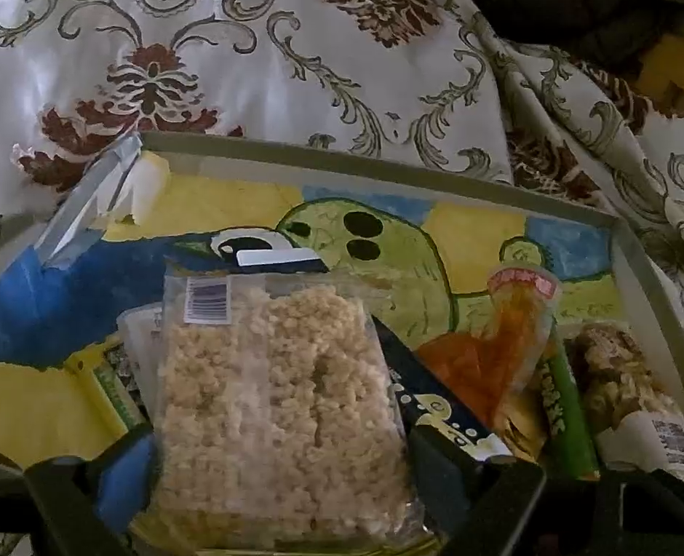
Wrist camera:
Input: In this picture, how far from the camera is the surface at 682,311? A rough figure will do.
Output: 30 centimetres
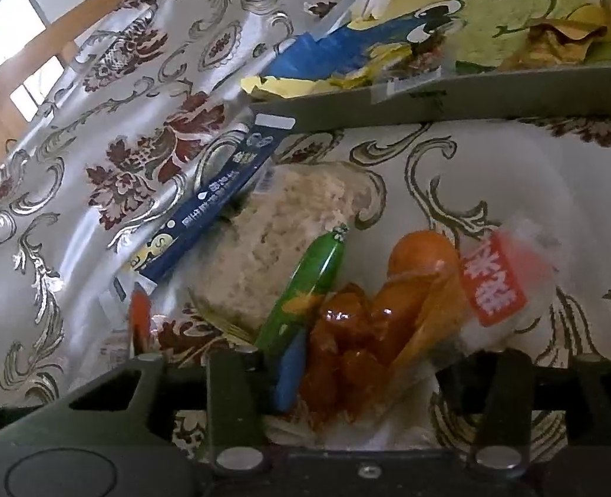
Input: In this picture, how far from the camera is the surface at 563,282? A rough figure will do.
Output: 16 centimetres
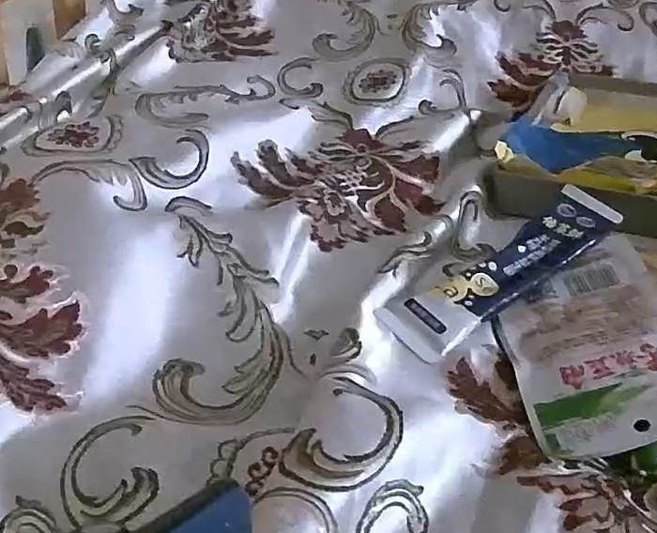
Input: In this picture, how far from the camera is the surface at 378,57? A rough figure will do.
Output: 68 centimetres
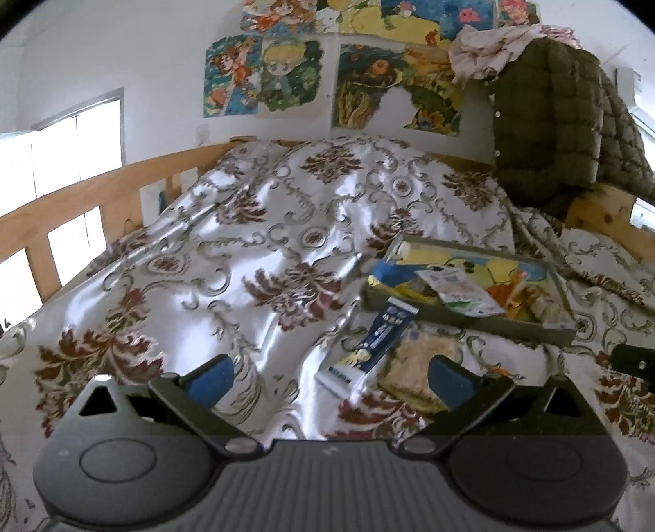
Input: In this picture, how far from the camera is the surface at 546,98? A rough figure will do.
Output: 62 centimetres
